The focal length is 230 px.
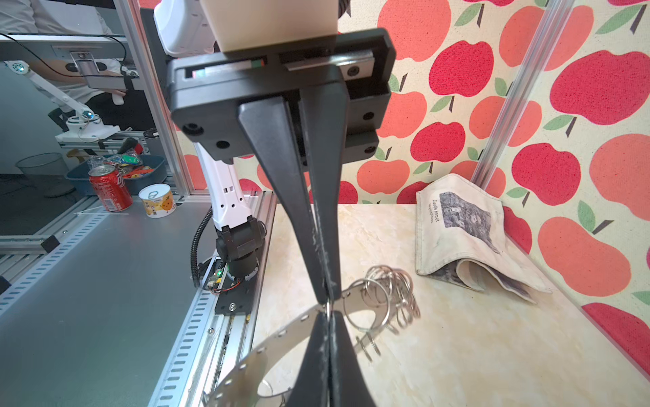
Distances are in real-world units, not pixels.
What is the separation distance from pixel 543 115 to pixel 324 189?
820mm

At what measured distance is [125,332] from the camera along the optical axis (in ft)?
1.353

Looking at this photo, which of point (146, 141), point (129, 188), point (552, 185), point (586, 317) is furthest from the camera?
point (146, 141)

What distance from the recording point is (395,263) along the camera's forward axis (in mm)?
579

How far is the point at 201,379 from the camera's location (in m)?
0.365

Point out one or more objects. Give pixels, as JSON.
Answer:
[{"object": "keyring", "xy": [389, 288]}]

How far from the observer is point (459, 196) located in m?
0.685

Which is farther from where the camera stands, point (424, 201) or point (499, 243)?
point (424, 201)

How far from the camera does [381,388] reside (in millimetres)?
371

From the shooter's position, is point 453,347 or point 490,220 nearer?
point 453,347

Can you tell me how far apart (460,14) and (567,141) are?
400 millimetres

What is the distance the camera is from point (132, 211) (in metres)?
0.669

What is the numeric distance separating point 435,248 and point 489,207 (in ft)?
0.949

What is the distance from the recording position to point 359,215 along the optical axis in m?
0.729

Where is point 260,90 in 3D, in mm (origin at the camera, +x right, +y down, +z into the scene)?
(-27, -39, 91)

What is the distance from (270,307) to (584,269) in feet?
2.365

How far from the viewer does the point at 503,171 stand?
74.7 centimetres

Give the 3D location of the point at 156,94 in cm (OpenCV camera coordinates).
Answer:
(-45.7, -24.7, 60.2)
